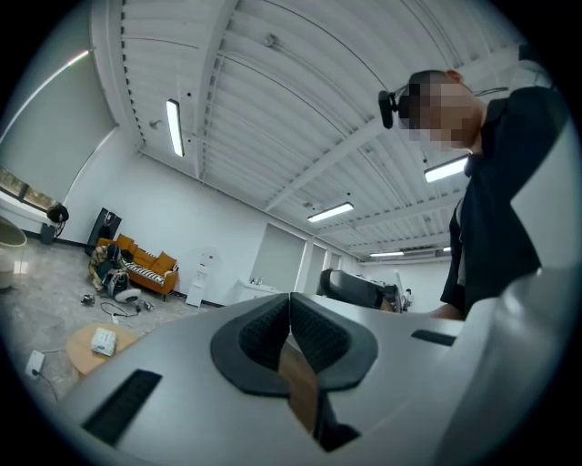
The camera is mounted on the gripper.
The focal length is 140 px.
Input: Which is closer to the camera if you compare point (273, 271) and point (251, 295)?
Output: point (251, 295)
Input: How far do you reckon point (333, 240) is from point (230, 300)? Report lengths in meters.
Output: 4.07
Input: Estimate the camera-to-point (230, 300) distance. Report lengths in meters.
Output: 3.13
